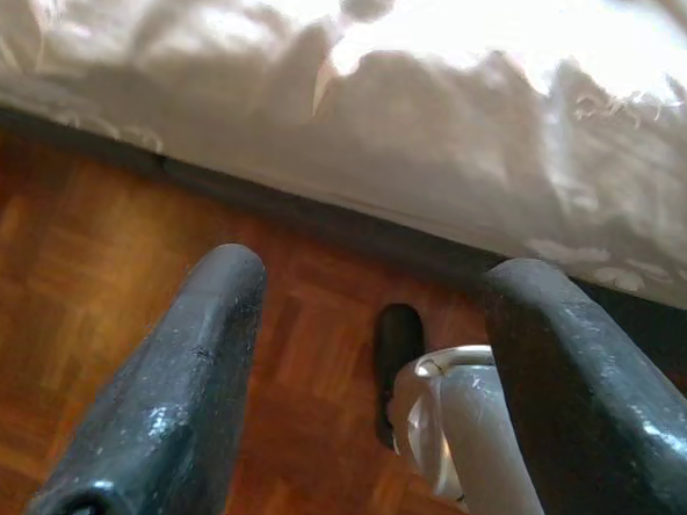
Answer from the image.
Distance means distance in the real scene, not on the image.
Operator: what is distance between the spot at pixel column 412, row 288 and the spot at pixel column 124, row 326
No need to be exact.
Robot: 442 mm
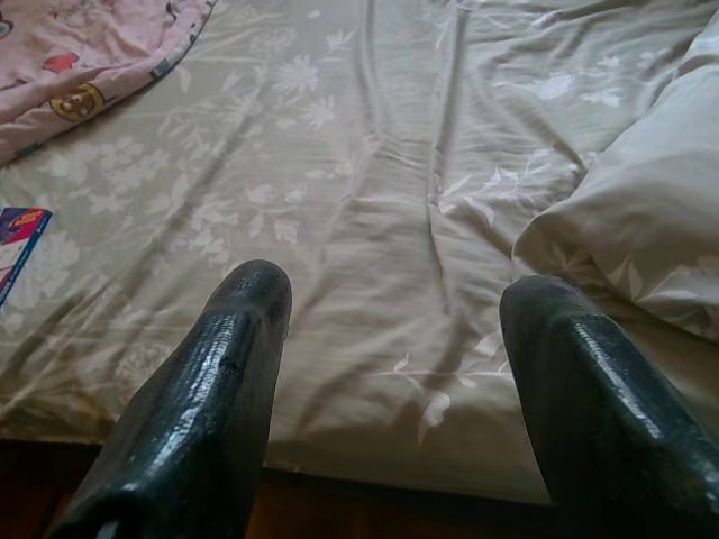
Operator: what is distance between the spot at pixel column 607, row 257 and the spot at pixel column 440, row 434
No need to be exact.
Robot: 227 mm
